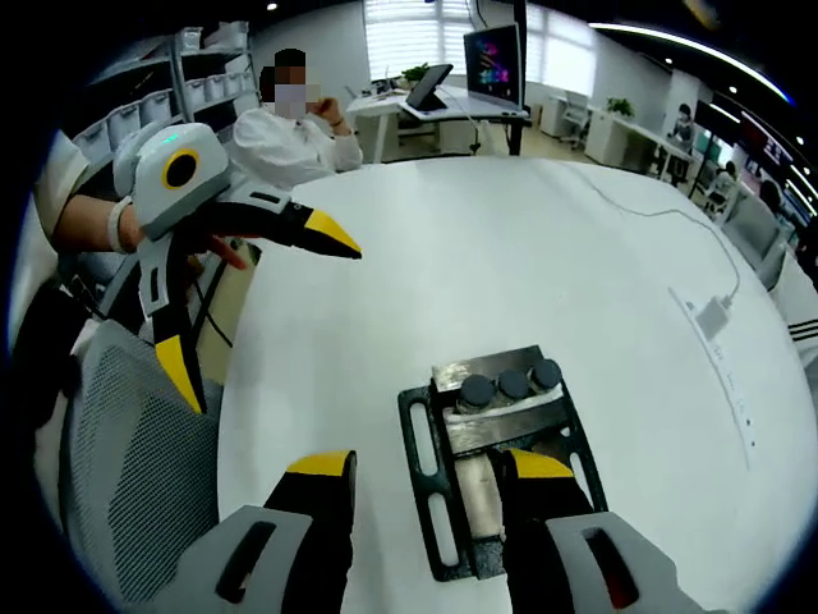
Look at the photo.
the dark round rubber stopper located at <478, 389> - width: 18 millimetres
